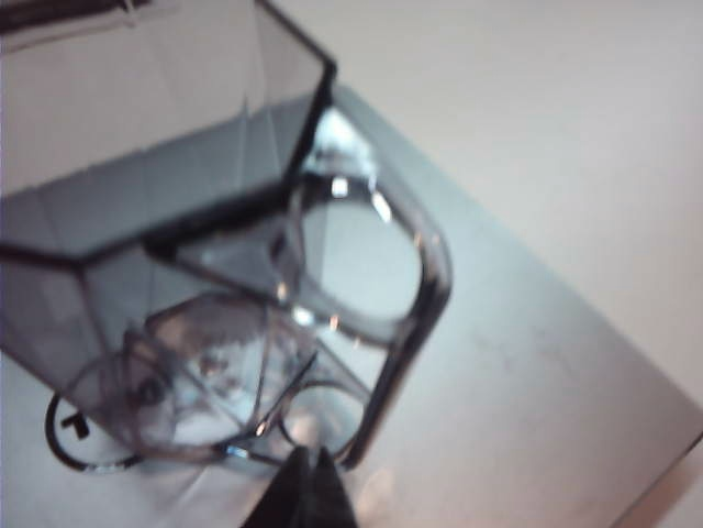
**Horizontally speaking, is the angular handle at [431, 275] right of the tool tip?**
yes

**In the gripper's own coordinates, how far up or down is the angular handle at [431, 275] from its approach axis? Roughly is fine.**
Move the gripper 2 centimeters down.

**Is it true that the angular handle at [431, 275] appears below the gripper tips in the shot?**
No.

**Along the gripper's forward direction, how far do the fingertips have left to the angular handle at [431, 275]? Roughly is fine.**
11 centimeters in the pointing direction.

